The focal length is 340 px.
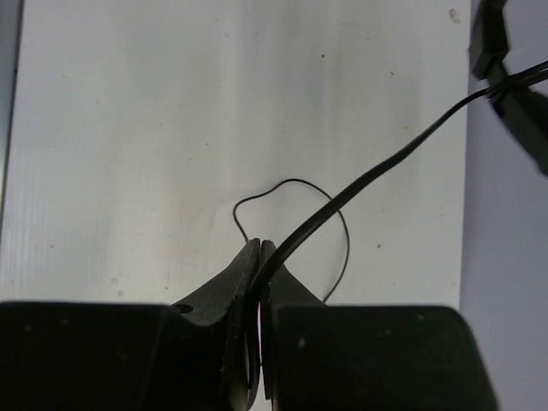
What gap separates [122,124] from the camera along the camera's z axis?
360 mm

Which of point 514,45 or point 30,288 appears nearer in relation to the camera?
point 30,288

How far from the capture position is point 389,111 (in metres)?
0.548

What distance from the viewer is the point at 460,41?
0.640m

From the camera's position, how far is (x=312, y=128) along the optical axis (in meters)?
0.476

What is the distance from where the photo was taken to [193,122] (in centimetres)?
39.6

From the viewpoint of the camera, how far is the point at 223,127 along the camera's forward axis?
0.414 metres

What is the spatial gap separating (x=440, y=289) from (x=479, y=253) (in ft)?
0.336

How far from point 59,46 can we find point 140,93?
8.5cm

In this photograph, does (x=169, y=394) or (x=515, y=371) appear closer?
(x=169, y=394)

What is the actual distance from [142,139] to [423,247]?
483 mm

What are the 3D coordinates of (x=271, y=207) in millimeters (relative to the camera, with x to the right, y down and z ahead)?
(-4, -4, 444)

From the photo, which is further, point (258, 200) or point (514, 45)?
point (514, 45)

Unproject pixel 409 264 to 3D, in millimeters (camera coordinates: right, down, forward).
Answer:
(230, 91, 569)

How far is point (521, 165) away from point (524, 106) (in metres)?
0.485

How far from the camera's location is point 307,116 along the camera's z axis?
1.550 ft

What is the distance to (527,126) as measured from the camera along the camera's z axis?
18.0 centimetres
